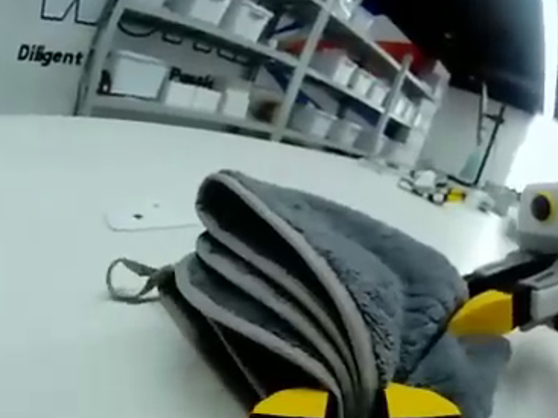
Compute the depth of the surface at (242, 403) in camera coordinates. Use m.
0.137 m.
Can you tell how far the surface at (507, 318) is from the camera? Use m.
0.155 m.
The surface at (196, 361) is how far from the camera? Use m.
0.156 m.
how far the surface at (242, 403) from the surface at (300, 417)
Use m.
0.070 m.
